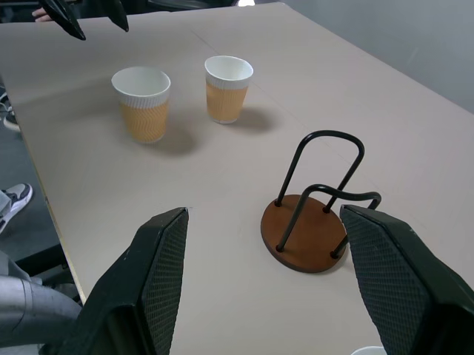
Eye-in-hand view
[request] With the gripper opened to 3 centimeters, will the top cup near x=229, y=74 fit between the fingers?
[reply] nope
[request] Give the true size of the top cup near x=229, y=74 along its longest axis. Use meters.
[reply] 0.098 meters
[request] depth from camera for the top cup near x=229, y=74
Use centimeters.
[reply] 43.5 centimeters
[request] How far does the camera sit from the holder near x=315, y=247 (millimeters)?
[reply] 329 millimeters
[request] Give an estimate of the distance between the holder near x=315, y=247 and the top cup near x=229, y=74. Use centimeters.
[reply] 27.5 centimeters
